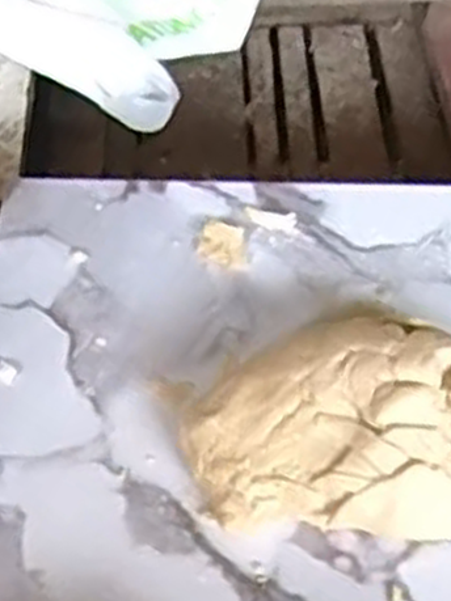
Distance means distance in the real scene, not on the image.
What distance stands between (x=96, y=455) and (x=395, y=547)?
0.14 metres

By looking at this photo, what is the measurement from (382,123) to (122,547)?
0.79 metres

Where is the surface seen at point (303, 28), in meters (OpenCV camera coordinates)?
(0.092, -0.323, 1.240)

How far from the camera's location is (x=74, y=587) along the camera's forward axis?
1.469 feet

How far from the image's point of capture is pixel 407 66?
119.2 cm

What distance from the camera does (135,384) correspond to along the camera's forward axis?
1.664 ft

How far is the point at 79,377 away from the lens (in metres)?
0.51

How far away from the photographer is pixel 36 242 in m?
0.56

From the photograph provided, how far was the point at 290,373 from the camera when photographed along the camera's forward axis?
456mm

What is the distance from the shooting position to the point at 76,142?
108.5 centimetres

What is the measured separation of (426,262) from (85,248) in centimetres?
17.9

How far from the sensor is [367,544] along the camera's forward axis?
46.1cm

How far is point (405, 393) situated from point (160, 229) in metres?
0.18

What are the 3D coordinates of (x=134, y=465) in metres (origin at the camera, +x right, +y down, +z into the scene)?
(-0.042, 0.076, 0.481)

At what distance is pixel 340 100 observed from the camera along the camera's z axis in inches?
46.18

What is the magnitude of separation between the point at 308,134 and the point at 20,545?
0.76 m

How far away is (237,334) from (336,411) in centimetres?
9.6

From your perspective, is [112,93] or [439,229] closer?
[439,229]

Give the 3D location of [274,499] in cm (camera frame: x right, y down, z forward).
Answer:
(2.0, 8.4, 44.6)
